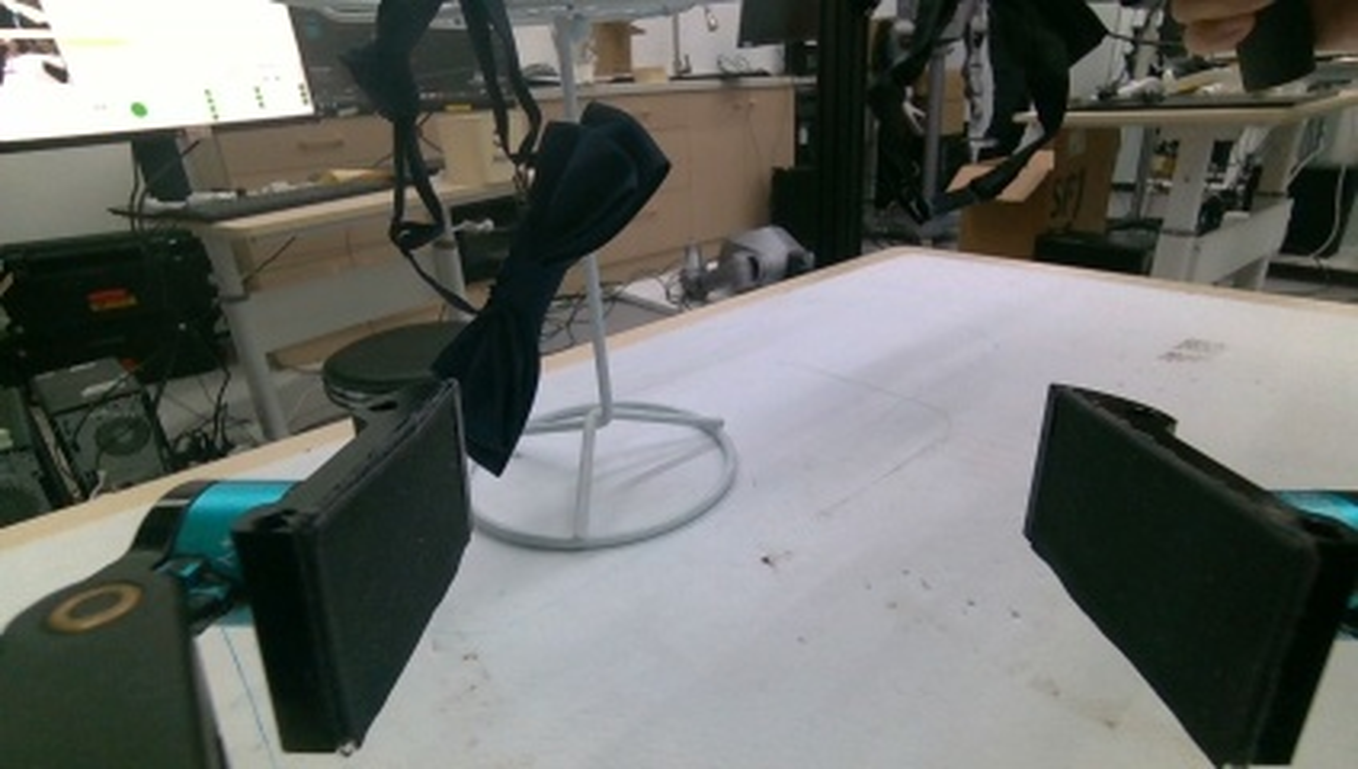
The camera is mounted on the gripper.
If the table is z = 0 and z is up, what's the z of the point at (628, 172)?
150 mm
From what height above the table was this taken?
173 mm
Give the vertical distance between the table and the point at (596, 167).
152 mm
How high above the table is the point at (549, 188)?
147 mm
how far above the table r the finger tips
121 mm
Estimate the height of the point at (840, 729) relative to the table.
0 mm
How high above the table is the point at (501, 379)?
93 mm
